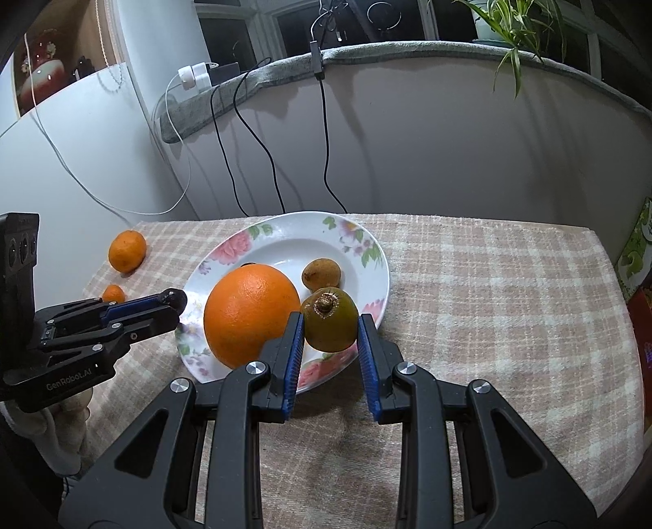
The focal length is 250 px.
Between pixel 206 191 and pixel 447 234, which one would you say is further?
pixel 206 191

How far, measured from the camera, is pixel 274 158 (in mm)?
459

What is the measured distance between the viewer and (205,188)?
1.840ft

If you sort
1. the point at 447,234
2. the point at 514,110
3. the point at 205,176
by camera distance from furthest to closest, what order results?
the point at 205,176, the point at 514,110, the point at 447,234

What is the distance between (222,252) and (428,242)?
8.03 inches

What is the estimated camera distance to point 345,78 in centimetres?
31.5

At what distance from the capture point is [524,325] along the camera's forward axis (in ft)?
0.468

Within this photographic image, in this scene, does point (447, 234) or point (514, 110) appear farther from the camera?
point (514, 110)

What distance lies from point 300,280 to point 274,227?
2.55 inches

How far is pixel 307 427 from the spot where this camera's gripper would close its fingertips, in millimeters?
75

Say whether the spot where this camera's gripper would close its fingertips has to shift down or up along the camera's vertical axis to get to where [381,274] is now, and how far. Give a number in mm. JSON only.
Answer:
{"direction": "up", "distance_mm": 24}

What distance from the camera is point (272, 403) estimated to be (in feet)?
0.215

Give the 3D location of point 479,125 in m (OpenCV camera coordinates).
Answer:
(0.238, -0.207, 0.302)

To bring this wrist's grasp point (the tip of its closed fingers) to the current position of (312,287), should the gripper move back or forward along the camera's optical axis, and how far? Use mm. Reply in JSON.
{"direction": "forward", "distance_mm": 66}

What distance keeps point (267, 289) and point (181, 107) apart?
51.1 centimetres

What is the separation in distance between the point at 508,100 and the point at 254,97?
0.426 metres

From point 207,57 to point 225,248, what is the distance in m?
0.767

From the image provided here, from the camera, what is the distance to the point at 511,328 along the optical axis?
0.476ft

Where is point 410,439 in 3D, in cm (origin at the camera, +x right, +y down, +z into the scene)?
(2.2, 4.8, 5.0)

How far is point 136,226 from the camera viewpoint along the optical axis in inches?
17.21

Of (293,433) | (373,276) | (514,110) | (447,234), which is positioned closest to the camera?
(293,433)

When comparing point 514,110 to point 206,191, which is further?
point 206,191

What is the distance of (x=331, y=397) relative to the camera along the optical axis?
14.6 cm

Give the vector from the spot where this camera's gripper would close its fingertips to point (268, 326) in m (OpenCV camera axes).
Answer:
(-0.034, 0.002, 0.001)

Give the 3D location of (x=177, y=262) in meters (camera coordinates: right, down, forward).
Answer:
(-0.205, 0.007, 0.298)

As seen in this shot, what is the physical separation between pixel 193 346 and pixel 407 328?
0.163 meters

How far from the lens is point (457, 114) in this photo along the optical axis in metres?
0.303
